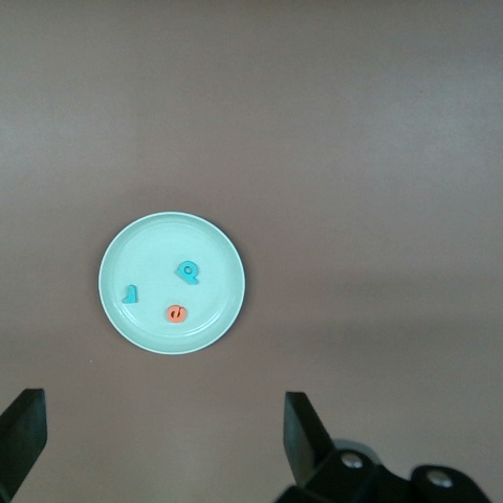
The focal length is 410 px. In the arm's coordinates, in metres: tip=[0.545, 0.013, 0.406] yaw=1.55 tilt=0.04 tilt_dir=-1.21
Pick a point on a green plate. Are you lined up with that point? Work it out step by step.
Green plate: pixel (140, 252)
Where the gripper would land: (195, 258)
Error right in the picture ≈ -0.076 m
Error up in the picture ≈ 0.009 m
Picture right, in the arm's axes = (cos(yaw), sin(yaw)) = (cos(1.55), sin(1.55)) = (0.021, 1.000)
Picture up, in the arm's axes = (-sin(yaw), cos(yaw)) = (-1.000, 0.021)
Move = error right × picture right + error up × picture up = -0.076 × (0.021, 1.000) + 0.009 × (-1.000, 0.021) = (-0.011, -0.076) m
New position = tip + move = (0.545, 0.013) + (-0.011, -0.076) = (0.534, -0.063) m
Distance to move = √((-0.011)² + (-0.076)²) = 0.077 m
Lined up (within 0.02 m)? 0.077 ≥ 0.02, so no
